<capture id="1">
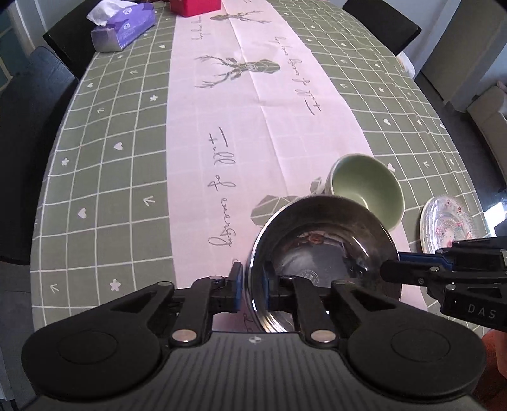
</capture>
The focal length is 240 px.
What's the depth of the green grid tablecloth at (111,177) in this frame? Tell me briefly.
27.5 centimeters from the camera.
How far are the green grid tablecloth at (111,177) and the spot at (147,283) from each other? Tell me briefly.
Best guess: 15.3 centimeters.
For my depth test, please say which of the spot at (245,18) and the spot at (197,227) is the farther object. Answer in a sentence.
The spot at (245,18) lies farther out.
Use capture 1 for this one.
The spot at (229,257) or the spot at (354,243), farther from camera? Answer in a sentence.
The farther one is the spot at (229,257).
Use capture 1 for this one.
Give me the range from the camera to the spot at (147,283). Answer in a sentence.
Its depth is about 23.3 centimeters.
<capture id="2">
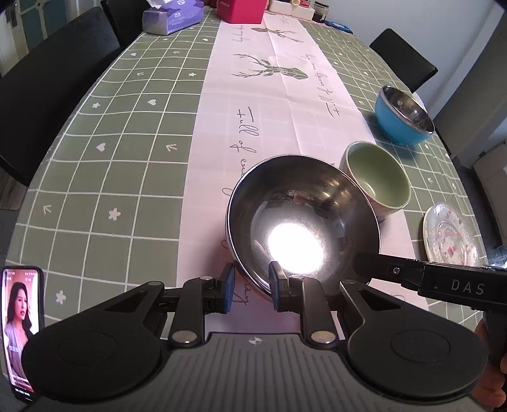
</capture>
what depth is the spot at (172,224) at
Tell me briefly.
Close to 23.1 centimeters.
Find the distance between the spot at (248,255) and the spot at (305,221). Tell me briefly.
Looks like 6.2 centimeters.
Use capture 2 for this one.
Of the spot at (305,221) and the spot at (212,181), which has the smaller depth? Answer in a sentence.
The spot at (305,221) is closer.
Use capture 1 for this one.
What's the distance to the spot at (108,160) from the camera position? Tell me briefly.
Looks like 28.4 centimeters.
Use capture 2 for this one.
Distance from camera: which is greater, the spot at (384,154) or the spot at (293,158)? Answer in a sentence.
The spot at (384,154) is further away.
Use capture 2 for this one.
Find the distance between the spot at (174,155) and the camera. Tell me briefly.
27.2 centimeters, roughly.
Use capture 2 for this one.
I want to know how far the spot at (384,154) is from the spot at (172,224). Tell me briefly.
Around 27.7 centimeters, point to point.
